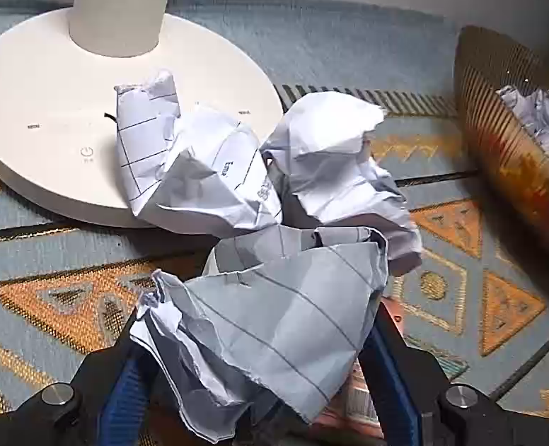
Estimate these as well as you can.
Find out if the spot at (x=67, y=235) is farther than 7.4 centimetres from the camera
(yes/no)
Yes.
Find out if the spot at (x=257, y=249) is farther than 5 centimetres from the camera
(yes/no)
Yes.
Find out if the spot at (x=139, y=181) is farther than 30 centimetres from the camera
(yes/no)
No.
Find out if the spot at (x=477, y=27) is farther than 70 centimetres from the camera
(yes/no)
No.
Find out if the spot at (x=393, y=393) is farther than 4 centimetres from the camera
(yes/no)
Yes.
Find out if the spot at (x=429, y=340) is farther than 39 centimetres from the camera
(yes/no)
No.
Camera-to-spot at (x=495, y=289) range in centimetres?
22.6
The spot at (x=393, y=393) and the spot at (x=477, y=27): distance in centimetres?
32.8
